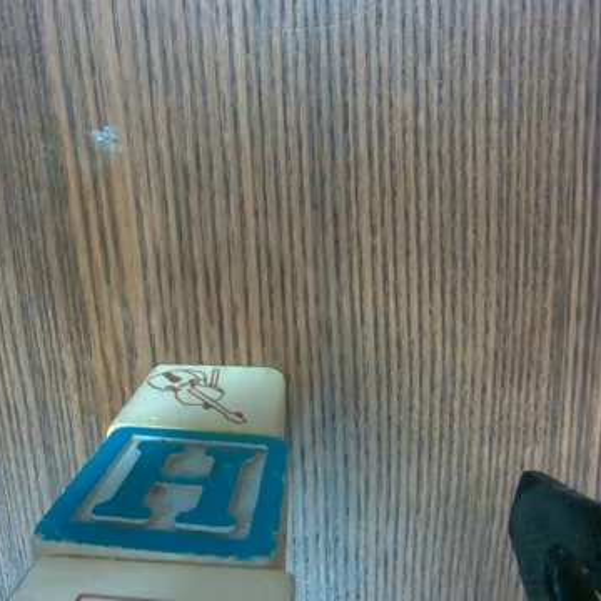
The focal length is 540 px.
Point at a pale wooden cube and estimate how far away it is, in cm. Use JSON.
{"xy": [191, 398], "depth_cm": 10.7}
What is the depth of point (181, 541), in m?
0.067
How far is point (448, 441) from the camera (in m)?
0.123
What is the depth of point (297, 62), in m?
0.107
